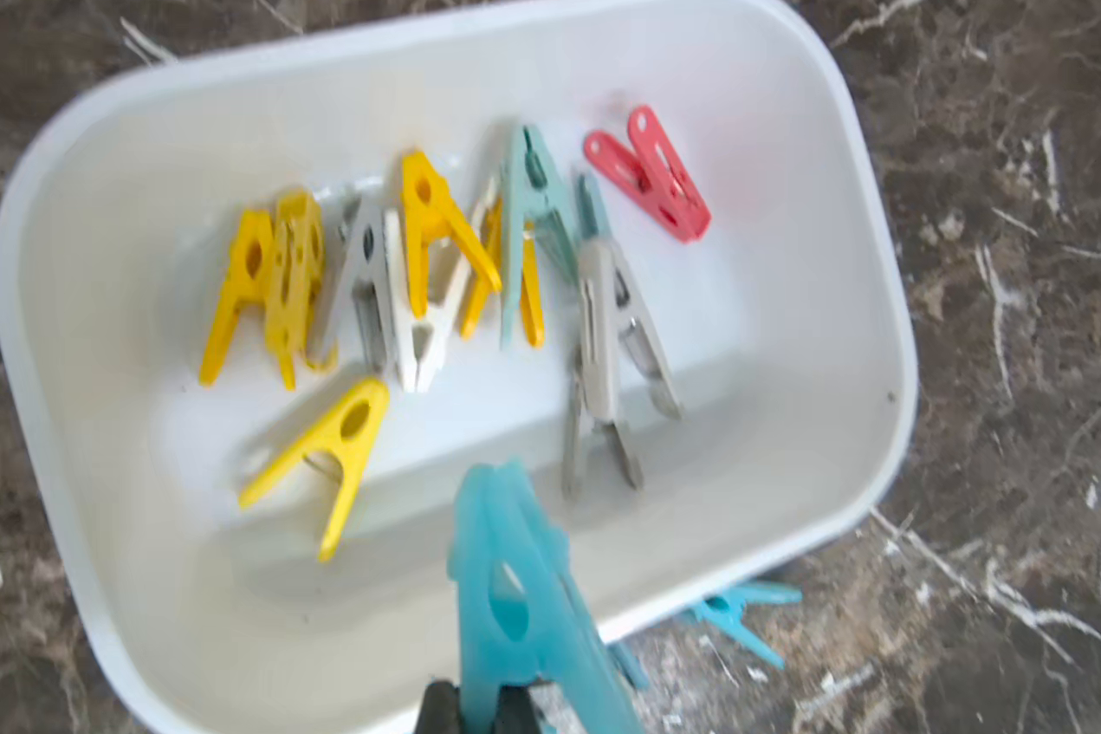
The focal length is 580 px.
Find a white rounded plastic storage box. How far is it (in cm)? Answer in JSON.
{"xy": [275, 658], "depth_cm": 17.4}
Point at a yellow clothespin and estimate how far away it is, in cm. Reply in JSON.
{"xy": [344, 434], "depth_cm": 19.7}
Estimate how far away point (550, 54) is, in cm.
17.8
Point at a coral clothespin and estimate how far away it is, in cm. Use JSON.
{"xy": [650, 174], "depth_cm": 21.5}
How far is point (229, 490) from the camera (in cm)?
19.6
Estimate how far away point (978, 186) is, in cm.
27.9
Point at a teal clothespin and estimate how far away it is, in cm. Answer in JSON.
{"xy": [528, 636], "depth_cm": 7.8}
